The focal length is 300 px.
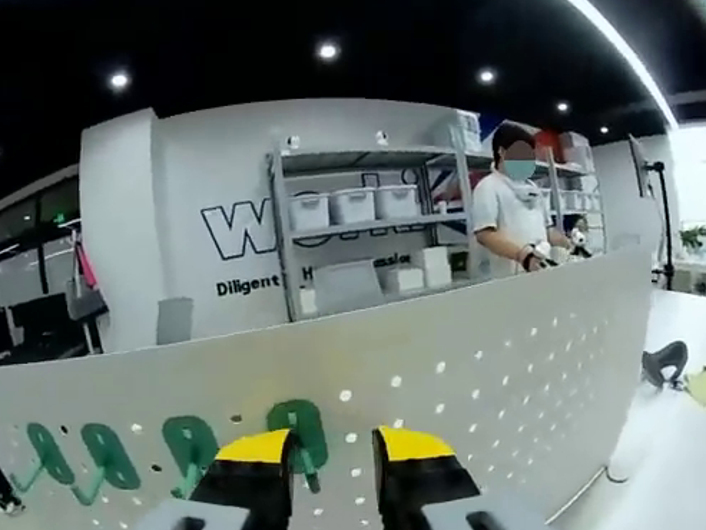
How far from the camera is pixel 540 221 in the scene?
136.8 cm

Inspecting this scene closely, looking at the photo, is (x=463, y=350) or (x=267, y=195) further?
(x=267, y=195)

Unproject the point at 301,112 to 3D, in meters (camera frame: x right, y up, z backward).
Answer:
(-0.452, 1.437, -2.557)

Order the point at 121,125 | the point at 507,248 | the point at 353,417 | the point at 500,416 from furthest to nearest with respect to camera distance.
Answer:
the point at 121,125 → the point at 507,248 → the point at 500,416 → the point at 353,417

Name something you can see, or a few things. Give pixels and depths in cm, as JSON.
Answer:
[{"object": "white pegboard", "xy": [506, 354], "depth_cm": 16.2}]

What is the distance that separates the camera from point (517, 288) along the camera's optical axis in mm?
162

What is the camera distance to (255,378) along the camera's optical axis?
11.8 centimetres

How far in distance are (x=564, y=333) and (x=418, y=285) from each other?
2250mm

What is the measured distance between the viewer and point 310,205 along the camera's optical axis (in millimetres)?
2029

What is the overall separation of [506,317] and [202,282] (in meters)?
2.533

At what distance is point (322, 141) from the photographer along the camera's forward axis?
103.27 inches

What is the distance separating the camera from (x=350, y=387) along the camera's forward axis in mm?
132

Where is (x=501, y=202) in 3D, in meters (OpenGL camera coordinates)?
(0.742, 0.318, -1.358)

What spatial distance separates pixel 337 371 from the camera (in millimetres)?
130

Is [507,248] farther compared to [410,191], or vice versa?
[410,191]

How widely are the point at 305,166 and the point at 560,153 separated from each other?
4.087 metres

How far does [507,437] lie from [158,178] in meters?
2.705

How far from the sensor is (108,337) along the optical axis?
69.66 inches
